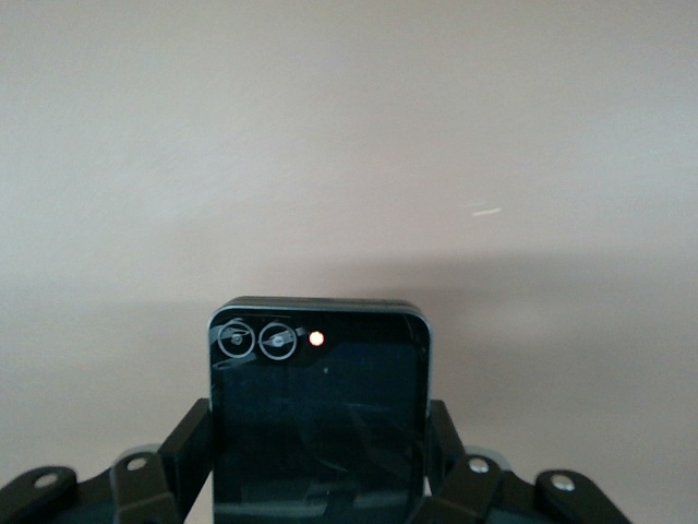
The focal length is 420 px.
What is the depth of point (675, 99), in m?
0.26
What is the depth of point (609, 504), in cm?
9.5
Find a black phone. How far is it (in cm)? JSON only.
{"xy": [321, 379], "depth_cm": 13.8}
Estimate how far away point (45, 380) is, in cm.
27.7
